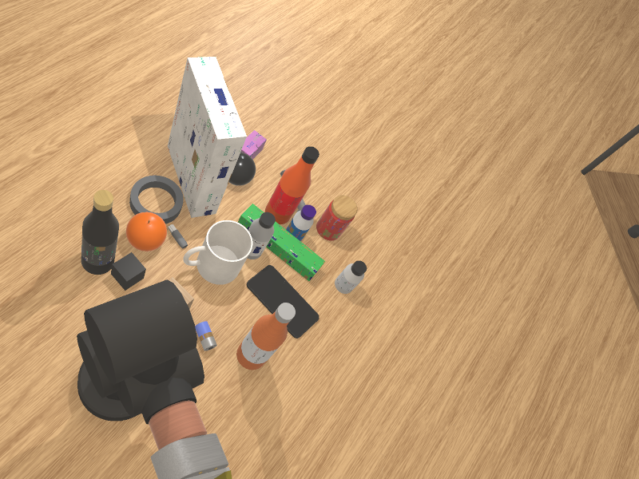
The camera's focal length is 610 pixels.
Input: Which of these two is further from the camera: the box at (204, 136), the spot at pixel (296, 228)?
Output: the spot at pixel (296, 228)
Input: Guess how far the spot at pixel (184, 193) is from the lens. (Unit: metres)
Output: 1.29 m
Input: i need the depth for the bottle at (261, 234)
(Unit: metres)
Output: 1.19 m
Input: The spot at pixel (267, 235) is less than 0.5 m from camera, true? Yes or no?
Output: no
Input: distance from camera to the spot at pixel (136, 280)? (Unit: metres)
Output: 1.16 m
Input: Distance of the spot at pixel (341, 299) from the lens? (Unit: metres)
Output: 1.31 m
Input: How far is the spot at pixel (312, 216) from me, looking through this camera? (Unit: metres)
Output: 1.24 m
